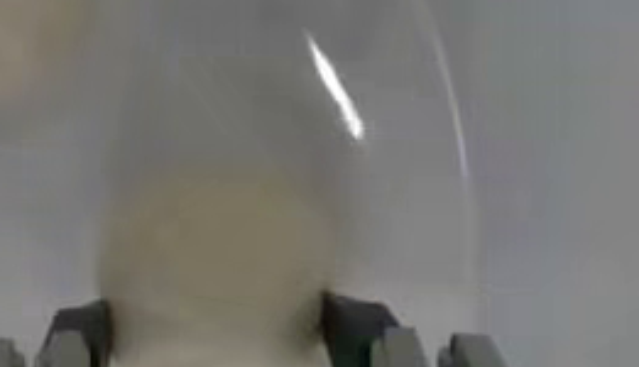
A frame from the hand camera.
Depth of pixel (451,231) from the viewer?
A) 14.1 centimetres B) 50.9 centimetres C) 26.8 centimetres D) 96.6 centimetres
C)

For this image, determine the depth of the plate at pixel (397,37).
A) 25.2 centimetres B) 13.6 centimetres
A)

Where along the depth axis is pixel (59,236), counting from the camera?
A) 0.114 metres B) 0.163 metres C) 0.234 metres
C)

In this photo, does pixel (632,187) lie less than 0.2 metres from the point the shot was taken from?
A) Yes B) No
B)

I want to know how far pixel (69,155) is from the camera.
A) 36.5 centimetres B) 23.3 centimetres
B)

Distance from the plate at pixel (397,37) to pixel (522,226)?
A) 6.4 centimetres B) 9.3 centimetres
B)

